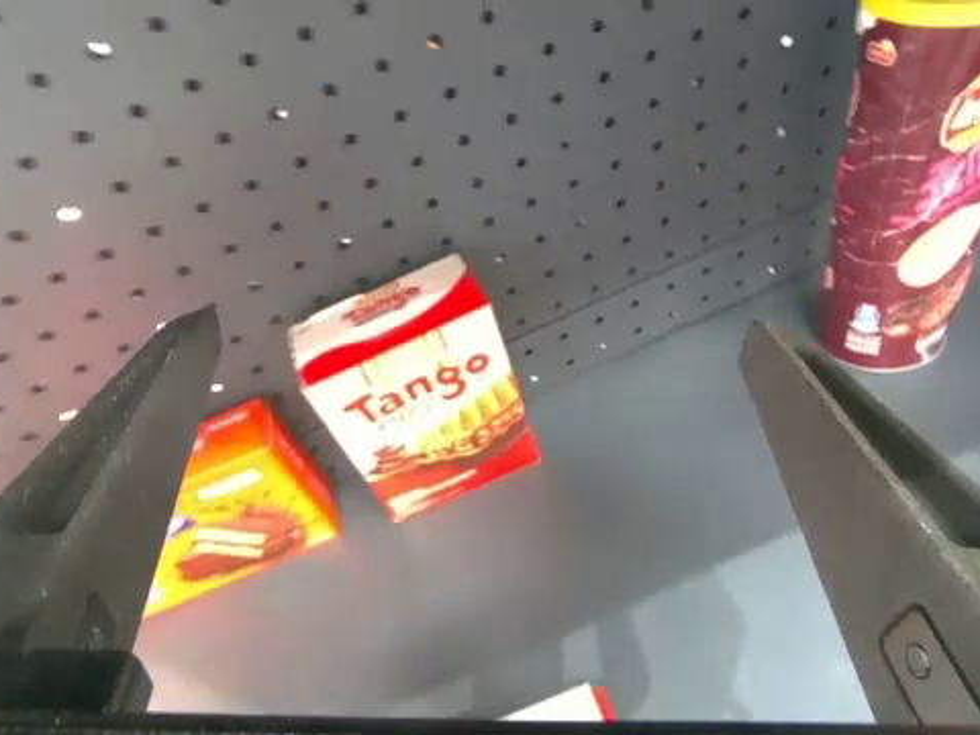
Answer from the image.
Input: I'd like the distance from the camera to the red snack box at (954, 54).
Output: Approximately 254 millimetres
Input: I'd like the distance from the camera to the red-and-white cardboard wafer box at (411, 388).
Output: Approximately 308 millimetres
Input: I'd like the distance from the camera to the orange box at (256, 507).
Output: Approximately 341 millimetres
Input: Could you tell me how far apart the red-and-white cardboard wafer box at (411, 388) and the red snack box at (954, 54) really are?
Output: Approximately 247 millimetres
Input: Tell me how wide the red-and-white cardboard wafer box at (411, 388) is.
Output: Approximately 88 millimetres
